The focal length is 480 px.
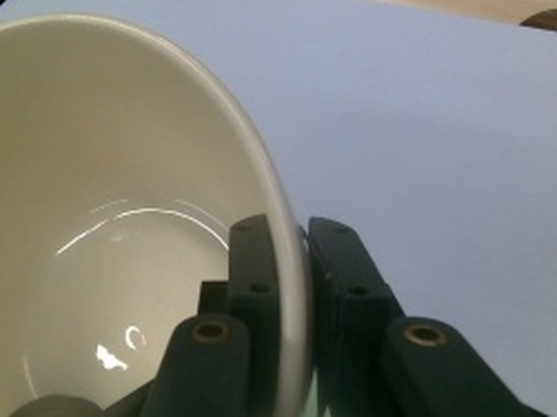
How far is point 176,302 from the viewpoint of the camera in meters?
0.134

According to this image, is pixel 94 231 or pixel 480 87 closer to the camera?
pixel 94 231

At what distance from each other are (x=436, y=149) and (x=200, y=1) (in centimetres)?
25.7

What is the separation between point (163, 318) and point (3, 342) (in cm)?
5.9

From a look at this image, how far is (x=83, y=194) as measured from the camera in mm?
146

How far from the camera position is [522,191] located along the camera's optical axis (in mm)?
241

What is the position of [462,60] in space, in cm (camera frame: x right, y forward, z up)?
(10.8, 29.6, 8.7)

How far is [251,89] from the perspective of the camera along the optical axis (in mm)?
337

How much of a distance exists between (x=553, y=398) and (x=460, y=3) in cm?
27.6

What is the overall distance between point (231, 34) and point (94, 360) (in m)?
0.301

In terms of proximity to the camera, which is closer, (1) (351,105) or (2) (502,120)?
(2) (502,120)

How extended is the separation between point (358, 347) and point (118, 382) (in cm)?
8.8

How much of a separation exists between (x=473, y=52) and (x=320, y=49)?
0.319 ft

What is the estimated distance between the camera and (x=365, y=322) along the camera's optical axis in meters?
0.072

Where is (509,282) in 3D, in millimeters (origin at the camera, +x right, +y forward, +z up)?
(102, 219, -33)

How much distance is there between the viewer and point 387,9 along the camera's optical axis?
13.37 inches

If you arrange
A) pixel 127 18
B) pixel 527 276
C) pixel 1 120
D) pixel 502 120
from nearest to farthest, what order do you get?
pixel 1 120, pixel 527 276, pixel 502 120, pixel 127 18

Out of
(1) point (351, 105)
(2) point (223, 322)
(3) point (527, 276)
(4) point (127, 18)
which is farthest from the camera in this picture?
(4) point (127, 18)

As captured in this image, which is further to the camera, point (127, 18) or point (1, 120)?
point (127, 18)

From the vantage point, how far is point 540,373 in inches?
7.74

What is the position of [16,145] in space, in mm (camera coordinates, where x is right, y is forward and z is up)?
(-77, 137, 19)

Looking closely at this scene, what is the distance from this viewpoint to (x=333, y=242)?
0.290 ft

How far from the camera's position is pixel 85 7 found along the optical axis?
47.6 centimetres
